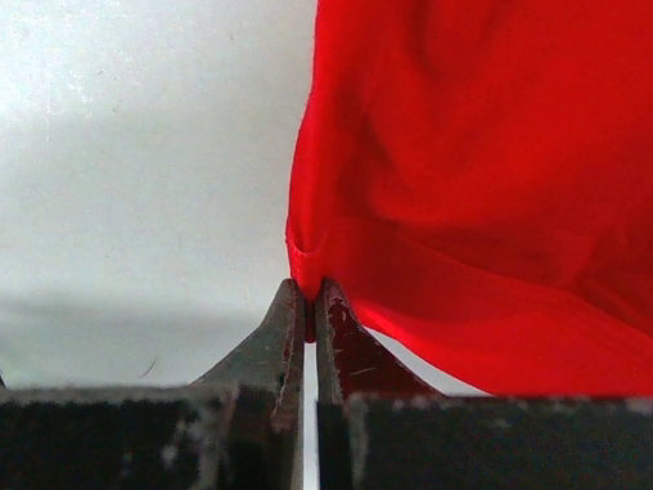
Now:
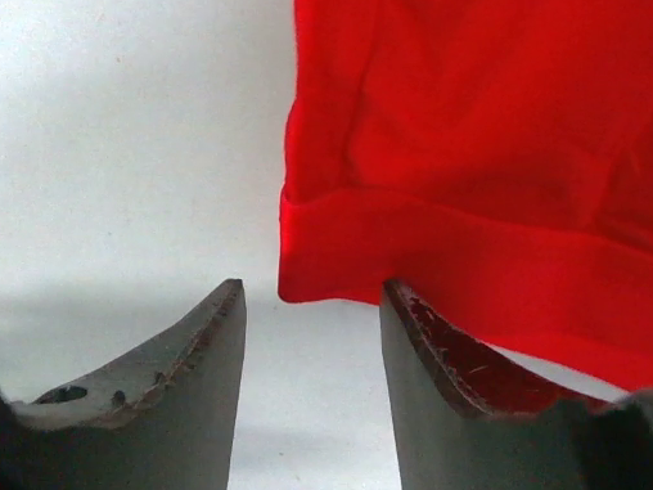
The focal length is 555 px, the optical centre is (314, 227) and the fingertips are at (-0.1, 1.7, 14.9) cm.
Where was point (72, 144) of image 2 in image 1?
[75, 176]
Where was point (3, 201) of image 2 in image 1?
[14, 217]
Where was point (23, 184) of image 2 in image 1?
[33, 205]
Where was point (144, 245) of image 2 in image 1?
[138, 267]
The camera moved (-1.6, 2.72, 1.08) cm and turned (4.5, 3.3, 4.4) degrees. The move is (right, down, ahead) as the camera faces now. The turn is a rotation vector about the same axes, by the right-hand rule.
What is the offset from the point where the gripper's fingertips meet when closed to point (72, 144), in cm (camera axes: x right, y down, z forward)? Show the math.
In image 1: (75, 176)
Lens distortion: small
With the camera's turn undone = (75, 176) rotated by (-4.5, -3.3, -4.4) degrees = (35, 239)
Disparity in y = 239 - 144 = 95 px
Pixels from centre = 239 - 227 = 12 px
Depth = (focal length · move down - pixels from centre · move ahead) / disparity = (555 · 2.72 - 12 · 1.08) / 95 = (1509.6 - 12.96) / 95 = 1496.64 / 95 = 15.8 cm
Right of the camera = (x - centre x) · depth / focal length = (72 - 314) · 15.8 / 555 = -6.9 cm
Down from the camera = (y - centre y) · depth / focal length = (144 - 227) · 15.8 / 555 = -2.4 cm
Offset = (right, down, depth) - fingertips = (-6.9, -2.4, 15.8) - (-0.1, 1.7, 14.9) = (-6.8, -4.1, 0.9) cm
Between the fingers? no
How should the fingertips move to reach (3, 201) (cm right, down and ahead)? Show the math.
In image 1: (14, 217)
Lens distortion: small
With the camera's turn undone = (14, 217) rotated by (-4.5, -3.3, -4.4) degrees = (-28, 286)
Disparity in y = 286 - 201 = 85 px
Pixels from centre = 286 - 227 = 59 px
Depth = (focal length · move down - pixels from centre · move ahead) / disparity = (555 · 2.72 - 59 · 1.08) / 85 = (1509.6 - 63.72) / 85 = 1445.88 / 85 = 17.0 cm
Right of the camera = (x - centre x) · depth / focal length = (3 - 314) · 17.0 / 555 = -9.5 cm
Down from the camera = (y - centre y) · depth / focal length = (201 - 227) · 17.0 / 555 = -0.8 cm
Offset = (right, down, depth) - fingertips = (-9.5, -0.8, 17.0) - (-0.1, 1.7, 14.9) = (-9.4, -2.5, 2.1) cm
Between the fingers? no
